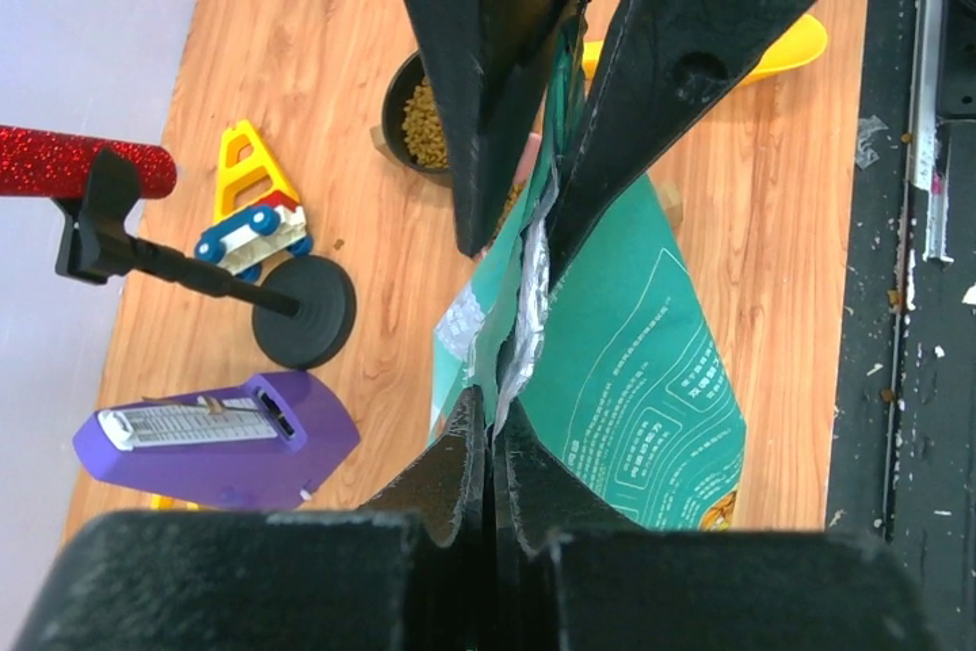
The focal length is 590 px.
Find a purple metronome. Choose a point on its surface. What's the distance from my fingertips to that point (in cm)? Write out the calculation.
Where the fingertips would meet: pixel (490, 400), depth: about 14.9 cm
Purple metronome: pixel (235, 446), depth: about 42.4 cm
Forward = object depth - fingertip depth = 42.4 - 14.9 = 27.5 cm
Right of the fingertips: about -18.8 cm
Down from the fingertips: about 6.7 cm
Total distance = sqrt(forward^2 + right^2 + down^2) = sqrt(27.5^2 + (-18.8)^2 + 6.7^2) = 34.0 cm
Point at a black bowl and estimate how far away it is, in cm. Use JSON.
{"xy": [407, 80], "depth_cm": 51.9}
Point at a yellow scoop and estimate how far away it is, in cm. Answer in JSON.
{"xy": [799, 46], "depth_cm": 40.8}
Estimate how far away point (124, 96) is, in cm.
63.0
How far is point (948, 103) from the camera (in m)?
0.41
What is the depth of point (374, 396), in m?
0.53
